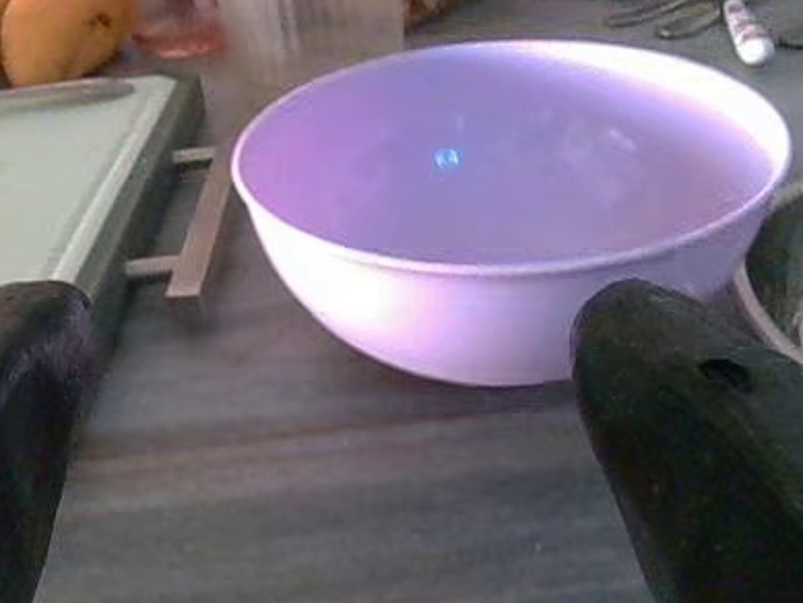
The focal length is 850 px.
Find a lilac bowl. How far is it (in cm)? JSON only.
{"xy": [446, 197], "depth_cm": 26.8}
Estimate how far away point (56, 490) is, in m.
0.09
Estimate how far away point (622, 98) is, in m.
0.25
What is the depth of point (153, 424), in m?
0.23
